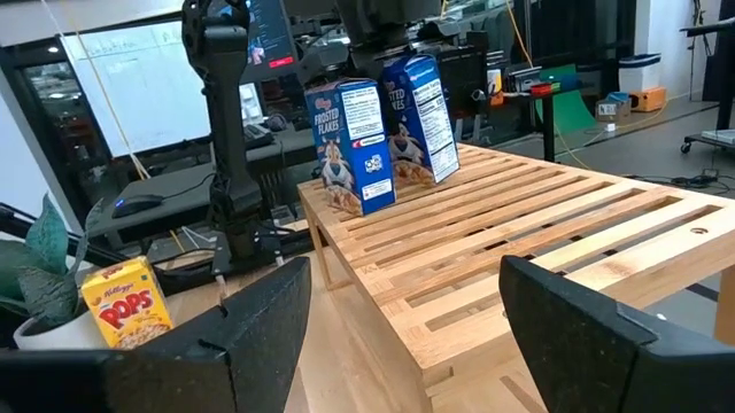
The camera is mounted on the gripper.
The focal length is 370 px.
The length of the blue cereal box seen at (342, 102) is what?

The estimate for the length of the blue cereal box seen at (342, 102) is 12.5 cm.

